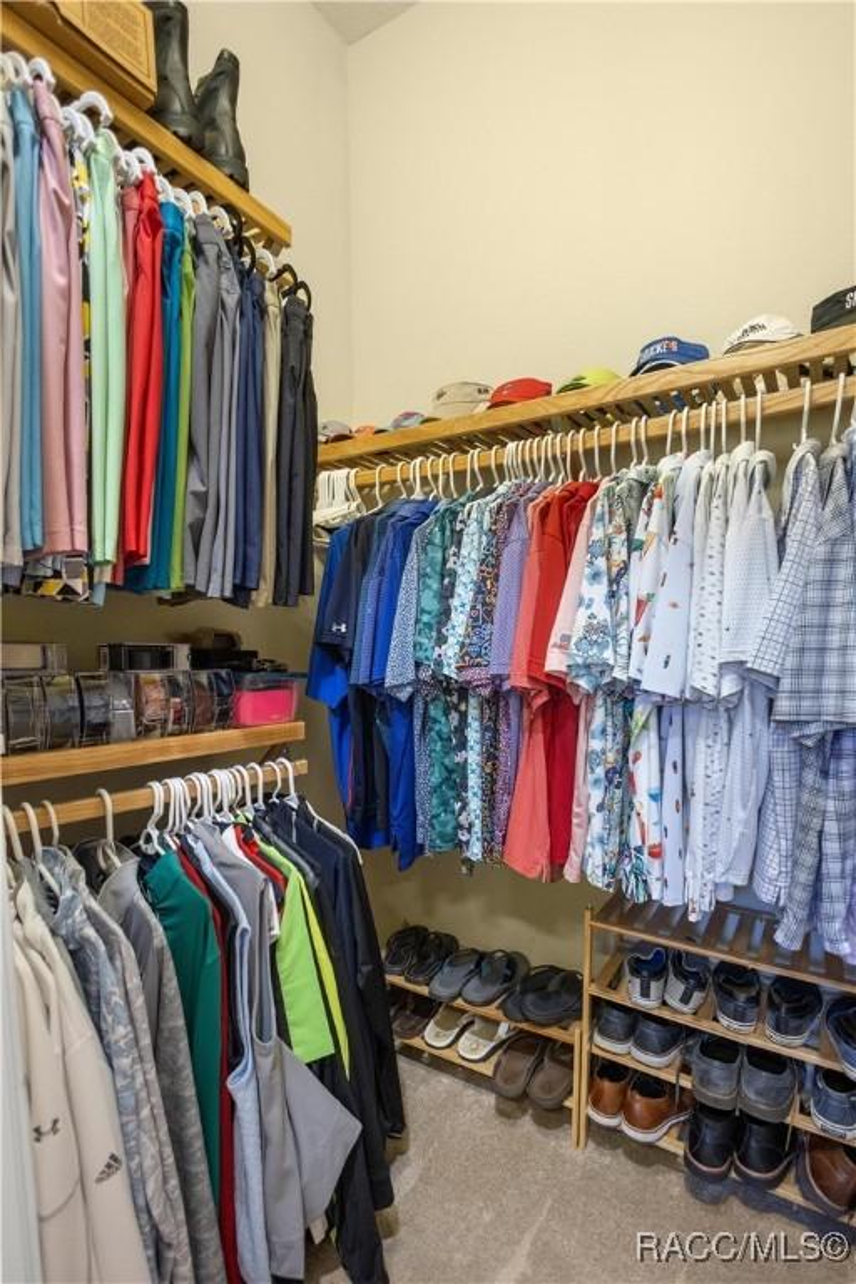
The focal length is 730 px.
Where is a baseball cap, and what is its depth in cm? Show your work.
Position in the image: (669, 355)
Edges: (636, 361), (706, 348)
Size in pixels = √((706 − 636)² + (361 − 348)²) = 71 px
Physical size ≈ 18.2 cm
Distance = focal length × physical size ÷ size in pixels = 730 × 18.2 ÷ 71 = 187.1 cm
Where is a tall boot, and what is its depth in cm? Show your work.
Position in the image: (223, 117)
Edges: (221, 49), (241, 186)
Size in pixels = √((241 − 221)² + (186 − 49)²) = 138 px
Physical size ≈ 33.5 cm
Distance = focal length × physical size ÷ size in pixels = 730 × 33.5 ÷ 138 = 177.2 cm
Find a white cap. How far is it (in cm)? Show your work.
Position in the image: (759, 333)
Edges: (723, 345), (793, 325)
Size in pixels = √((793 − 723)² + (345 − 325)²) = 73 px
Physical size ≈ 17.4 cm
Distance = focal length × physical size ÷ size in pixels = 730 × 17.4 ÷ 73 = 174.0 cm
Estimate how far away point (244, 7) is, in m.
2.399
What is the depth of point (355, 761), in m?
2.217
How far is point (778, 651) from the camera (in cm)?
154.3
